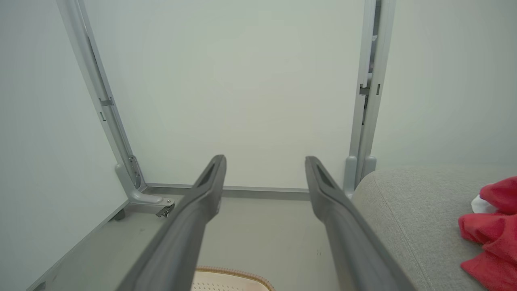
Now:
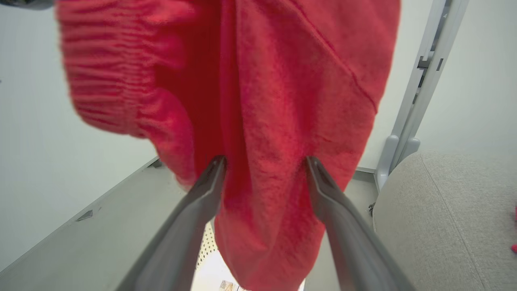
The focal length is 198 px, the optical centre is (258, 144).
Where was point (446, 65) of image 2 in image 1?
[384, 89]
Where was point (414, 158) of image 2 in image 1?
[368, 180]
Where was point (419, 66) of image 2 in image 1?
[361, 92]
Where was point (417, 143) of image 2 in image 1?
[374, 160]
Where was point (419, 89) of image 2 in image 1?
[365, 111]
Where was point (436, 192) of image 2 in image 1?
[390, 215]
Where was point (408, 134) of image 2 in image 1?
[364, 153]
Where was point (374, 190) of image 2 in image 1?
hidden
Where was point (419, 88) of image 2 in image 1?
[365, 110]
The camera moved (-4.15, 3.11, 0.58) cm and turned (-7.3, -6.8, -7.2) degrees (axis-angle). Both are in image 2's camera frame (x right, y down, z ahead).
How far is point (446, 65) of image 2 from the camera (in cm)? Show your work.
Same point in image 1: (384, 89)
Lens distortion: too large to triangulate
Estimated depth ≈ 54.1 cm
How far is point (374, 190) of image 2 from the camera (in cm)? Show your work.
Same point in image 1: hidden, so can't triangulate
Estimated depth ≈ 75.4 cm
